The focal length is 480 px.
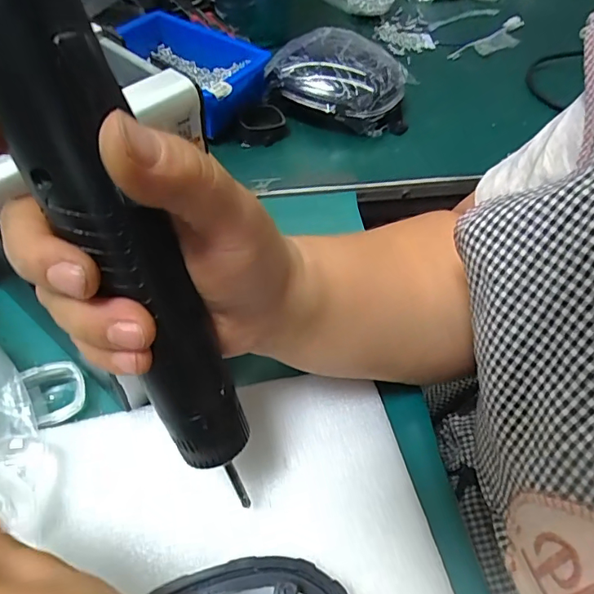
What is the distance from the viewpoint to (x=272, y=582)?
22.5 cm

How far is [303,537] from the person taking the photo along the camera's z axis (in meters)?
0.25

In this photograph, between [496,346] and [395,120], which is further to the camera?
[395,120]

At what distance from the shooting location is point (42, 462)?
0.26 m

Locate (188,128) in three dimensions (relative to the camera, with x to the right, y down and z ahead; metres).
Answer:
(-0.061, -0.094, 0.266)

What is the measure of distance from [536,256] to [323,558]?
0.596 ft

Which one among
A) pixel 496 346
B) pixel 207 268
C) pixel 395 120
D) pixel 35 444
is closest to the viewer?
pixel 207 268

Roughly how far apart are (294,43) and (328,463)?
417 millimetres

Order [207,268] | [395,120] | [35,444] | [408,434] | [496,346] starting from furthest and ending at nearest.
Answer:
1. [395,120]
2. [408,434]
3. [35,444]
4. [496,346]
5. [207,268]

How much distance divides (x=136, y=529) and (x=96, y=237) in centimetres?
16.9

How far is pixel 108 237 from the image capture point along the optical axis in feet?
0.52

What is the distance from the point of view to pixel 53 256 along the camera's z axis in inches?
6.04

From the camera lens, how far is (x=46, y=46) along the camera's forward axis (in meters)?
0.14

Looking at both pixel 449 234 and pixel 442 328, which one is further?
pixel 449 234

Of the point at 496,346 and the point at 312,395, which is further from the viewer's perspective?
the point at 312,395

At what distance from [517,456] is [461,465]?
10.7 centimetres

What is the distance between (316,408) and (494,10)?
682 millimetres

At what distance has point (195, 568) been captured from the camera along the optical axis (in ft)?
0.78

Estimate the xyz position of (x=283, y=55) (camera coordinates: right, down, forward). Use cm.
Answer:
(-1.3, -24.1, 47.5)

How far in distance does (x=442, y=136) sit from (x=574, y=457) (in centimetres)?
38.5

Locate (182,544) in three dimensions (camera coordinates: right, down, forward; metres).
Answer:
(-0.059, 0.127, 0.245)

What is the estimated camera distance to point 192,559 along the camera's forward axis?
240mm

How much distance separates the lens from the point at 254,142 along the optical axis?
0.46 metres
